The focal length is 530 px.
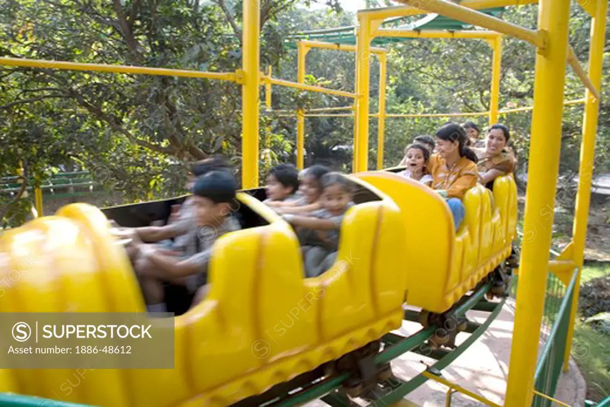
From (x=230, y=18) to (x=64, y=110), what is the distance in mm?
1559

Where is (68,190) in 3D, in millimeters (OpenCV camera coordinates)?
(-4918, -260, 11000)

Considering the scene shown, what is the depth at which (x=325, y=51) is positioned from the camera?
18078 millimetres

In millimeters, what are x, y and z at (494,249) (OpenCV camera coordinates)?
(1104, 271, 3092)

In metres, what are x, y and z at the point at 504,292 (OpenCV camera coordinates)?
(1.25, 0.56, 3.32)

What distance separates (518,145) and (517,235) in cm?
587

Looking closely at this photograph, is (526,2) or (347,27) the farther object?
(347,27)

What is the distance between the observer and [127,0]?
4141 mm

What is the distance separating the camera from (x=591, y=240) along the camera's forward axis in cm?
1073

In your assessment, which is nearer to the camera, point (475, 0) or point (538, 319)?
point (538, 319)

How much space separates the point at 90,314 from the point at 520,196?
15551 millimetres

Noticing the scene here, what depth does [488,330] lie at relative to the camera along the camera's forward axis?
15.5 feet

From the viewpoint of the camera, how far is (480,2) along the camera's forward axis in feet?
12.6

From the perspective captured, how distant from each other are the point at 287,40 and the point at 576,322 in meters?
4.89

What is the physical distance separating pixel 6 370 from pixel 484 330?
98.8 inches

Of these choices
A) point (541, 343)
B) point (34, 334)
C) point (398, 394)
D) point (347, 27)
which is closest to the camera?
point (34, 334)

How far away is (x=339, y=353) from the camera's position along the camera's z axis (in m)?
1.81

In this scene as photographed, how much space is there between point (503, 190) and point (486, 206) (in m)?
0.48

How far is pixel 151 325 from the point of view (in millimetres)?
1253

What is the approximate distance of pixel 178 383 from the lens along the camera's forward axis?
1.31 meters

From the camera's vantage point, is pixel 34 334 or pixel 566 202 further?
pixel 566 202

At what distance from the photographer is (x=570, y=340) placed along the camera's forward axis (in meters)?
4.26

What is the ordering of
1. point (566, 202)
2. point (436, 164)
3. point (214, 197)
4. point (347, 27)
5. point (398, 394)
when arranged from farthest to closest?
point (566, 202), point (347, 27), point (436, 164), point (398, 394), point (214, 197)
